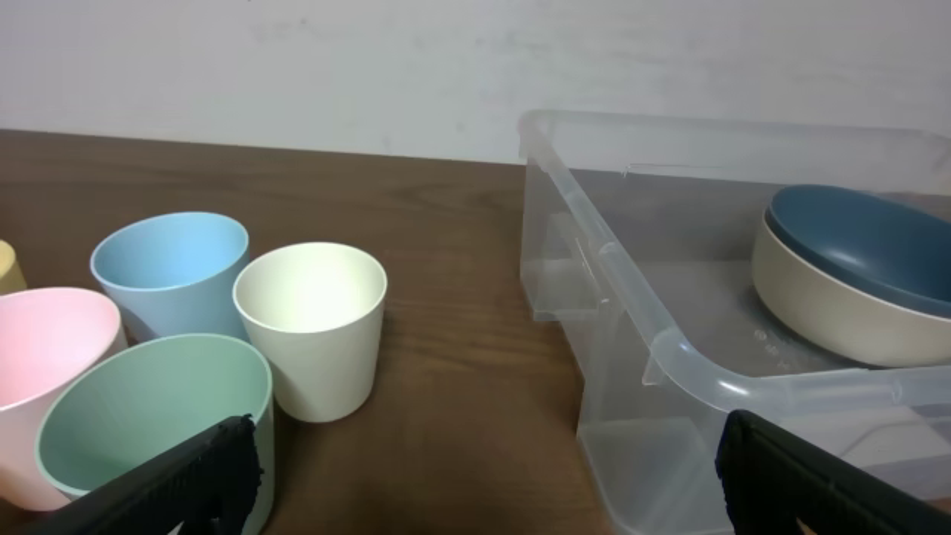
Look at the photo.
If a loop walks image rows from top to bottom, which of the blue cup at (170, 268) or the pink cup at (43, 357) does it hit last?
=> the pink cup
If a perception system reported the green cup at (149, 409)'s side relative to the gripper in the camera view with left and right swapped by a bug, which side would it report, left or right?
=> right
